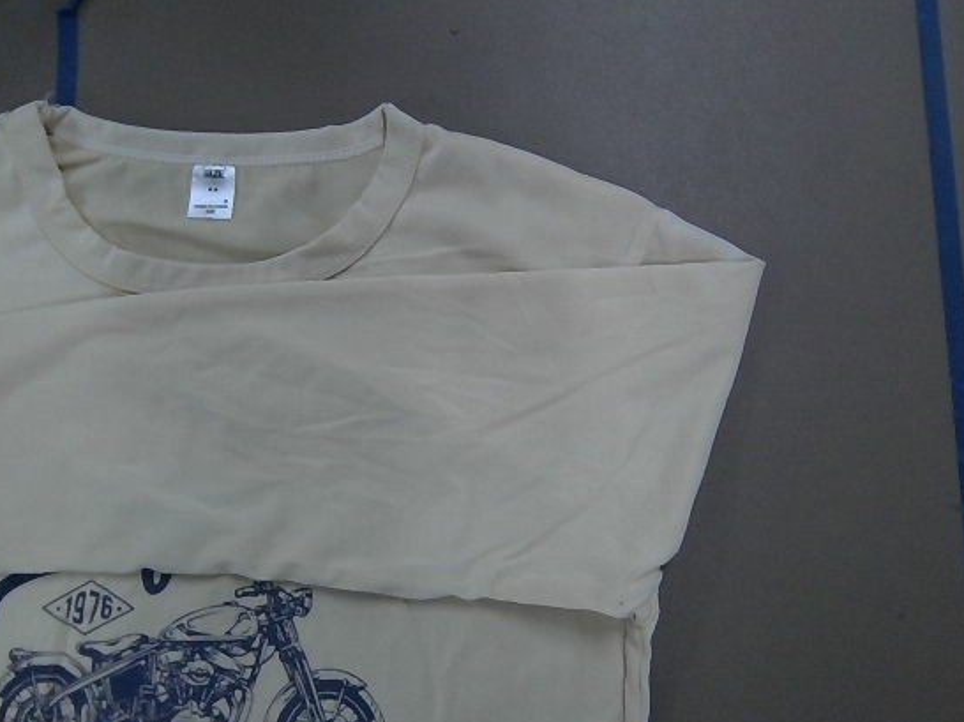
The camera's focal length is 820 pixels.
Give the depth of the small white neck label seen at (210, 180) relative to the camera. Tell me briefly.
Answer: The small white neck label seen at (210, 180) sits about 0.38 m away.
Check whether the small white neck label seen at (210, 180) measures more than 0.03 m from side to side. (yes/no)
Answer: No.
